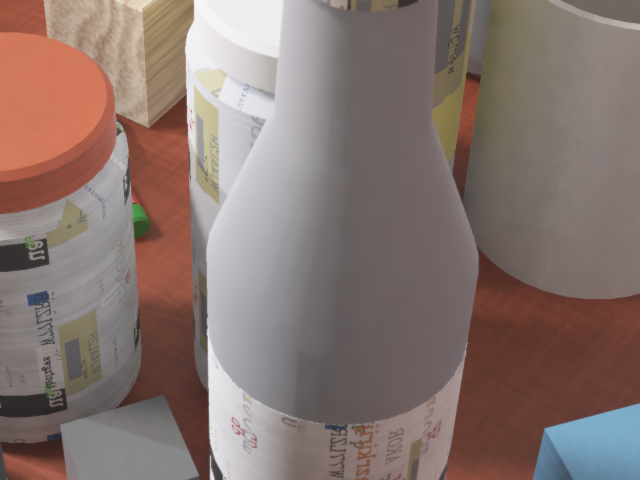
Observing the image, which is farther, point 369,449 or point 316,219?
point 369,449

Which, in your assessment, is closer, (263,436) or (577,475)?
(263,436)

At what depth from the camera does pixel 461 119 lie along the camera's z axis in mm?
583

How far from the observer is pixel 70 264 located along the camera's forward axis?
0.413 meters

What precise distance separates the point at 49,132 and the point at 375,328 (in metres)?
0.128

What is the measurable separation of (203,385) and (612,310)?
141mm

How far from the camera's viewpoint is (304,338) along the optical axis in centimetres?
31.3

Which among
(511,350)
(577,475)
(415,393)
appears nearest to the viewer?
(415,393)

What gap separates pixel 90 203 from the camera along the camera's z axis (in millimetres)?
407

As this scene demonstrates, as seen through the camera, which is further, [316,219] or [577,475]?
[577,475]

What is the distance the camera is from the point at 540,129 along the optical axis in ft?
1.565

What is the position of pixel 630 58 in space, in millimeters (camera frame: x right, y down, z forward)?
(91, -53, 446)

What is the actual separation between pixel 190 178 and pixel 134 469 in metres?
0.083

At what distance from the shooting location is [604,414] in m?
0.425

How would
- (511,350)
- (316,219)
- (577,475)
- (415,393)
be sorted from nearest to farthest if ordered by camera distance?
1. (316,219)
2. (415,393)
3. (577,475)
4. (511,350)

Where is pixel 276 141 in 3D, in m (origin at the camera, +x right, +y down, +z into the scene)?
(-0.009, -0.020, 0.303)

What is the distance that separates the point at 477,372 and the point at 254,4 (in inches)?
6.55

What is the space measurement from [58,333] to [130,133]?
15.6 cm

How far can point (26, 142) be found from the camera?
395 mm

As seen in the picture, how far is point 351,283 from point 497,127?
0.658ft

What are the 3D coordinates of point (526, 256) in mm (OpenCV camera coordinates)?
(70, 6, 514)

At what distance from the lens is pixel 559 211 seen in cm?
49.4

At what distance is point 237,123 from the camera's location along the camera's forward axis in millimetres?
385
